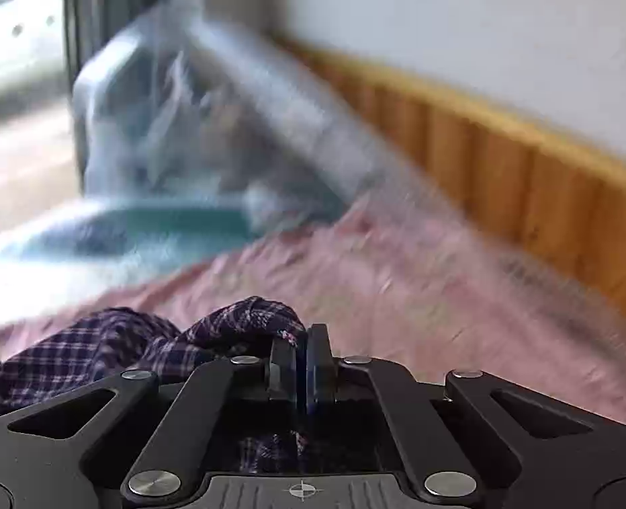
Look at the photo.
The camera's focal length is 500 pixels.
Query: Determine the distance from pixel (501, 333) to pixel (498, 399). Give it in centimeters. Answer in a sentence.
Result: The vector from pixel (501, 333) to pixel (498, 399) has a length of 46.1 cm.
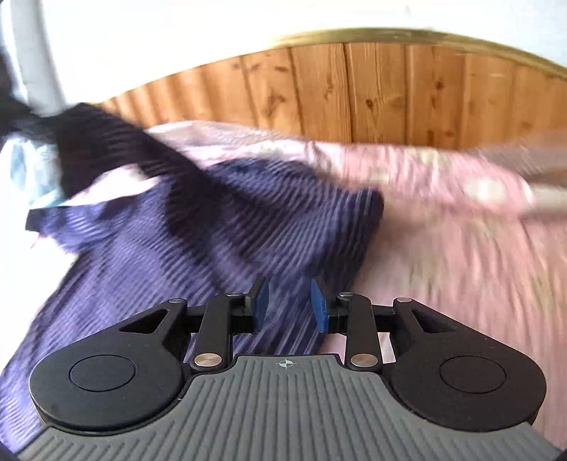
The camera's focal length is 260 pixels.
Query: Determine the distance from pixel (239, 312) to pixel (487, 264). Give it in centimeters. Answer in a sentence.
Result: The vector from pixel (239, 312) to pixel (487, 264) has a length of 27.0 cm.
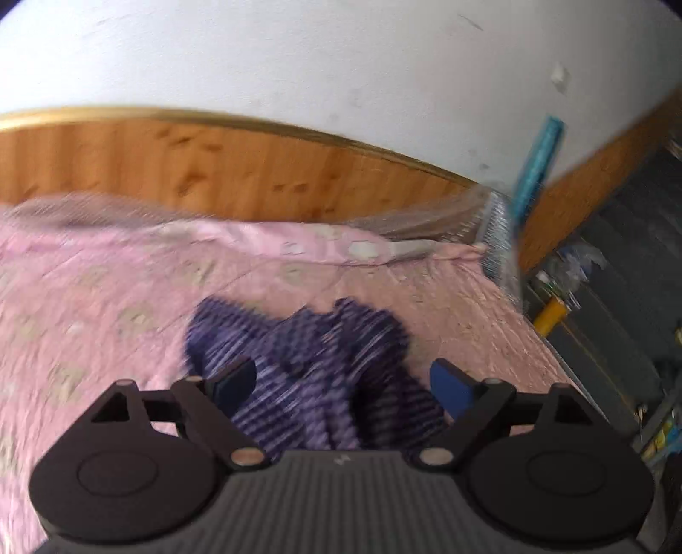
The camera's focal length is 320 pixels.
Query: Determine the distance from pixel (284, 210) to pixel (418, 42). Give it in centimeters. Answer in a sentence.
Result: The vector from pixel (284, 210) to pixel (418, 42) has a length of 42.9 cm.
